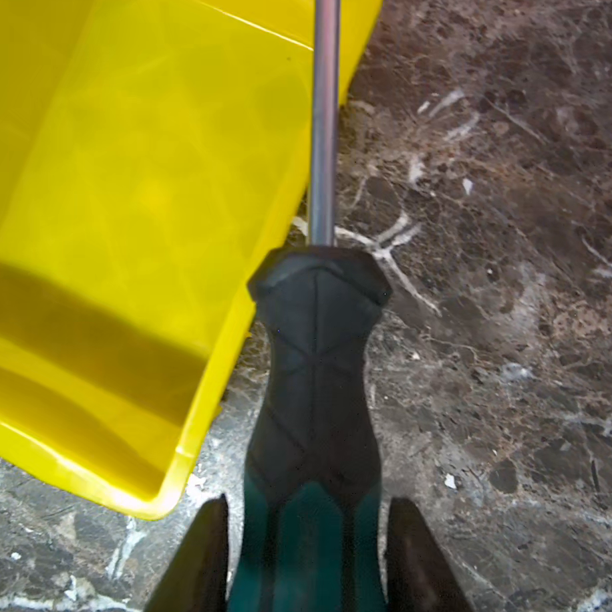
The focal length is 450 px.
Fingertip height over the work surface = 6.6 inches
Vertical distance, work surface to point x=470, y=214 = 0.0 inches
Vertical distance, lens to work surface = 10.3 inches
